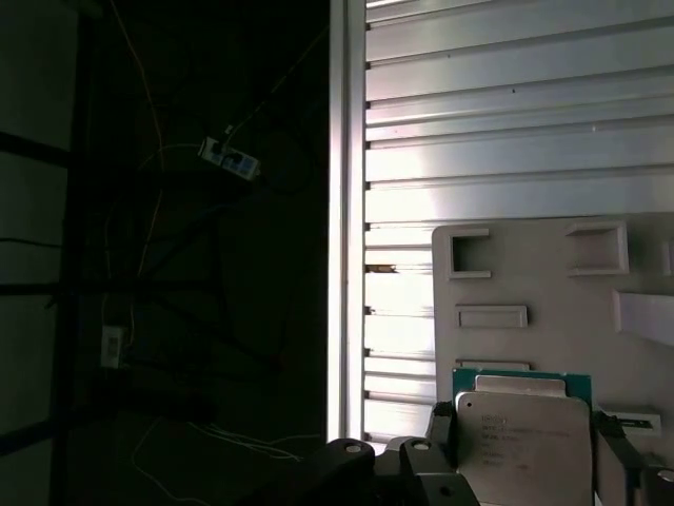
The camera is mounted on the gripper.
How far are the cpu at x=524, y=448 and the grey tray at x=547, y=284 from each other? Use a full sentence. The real-world distance between the cpu at x=524, y=448 and the grey tray at x=547, y=284 is approximately 22.1 cm.
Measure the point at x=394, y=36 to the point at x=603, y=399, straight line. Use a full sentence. The point at x=394, y=36 and the point at x=603, y=399 sit about 35.8 cm from each other.
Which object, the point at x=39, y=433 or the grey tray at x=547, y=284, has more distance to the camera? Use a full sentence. As for the point at x=39, y=433 and the grey tray at x=547, y=284, the farther away is the point at x=39, y=433.
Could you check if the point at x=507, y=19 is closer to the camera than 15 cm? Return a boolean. false
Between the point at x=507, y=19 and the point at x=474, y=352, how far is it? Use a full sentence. The direct distance between the point at x=474, y=352 and the point at x=507, y=19 works out to 28.7 cm.
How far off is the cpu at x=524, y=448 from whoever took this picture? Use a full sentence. The camera is separated from the cpu at x=524, y=448 by 14.2 cm.
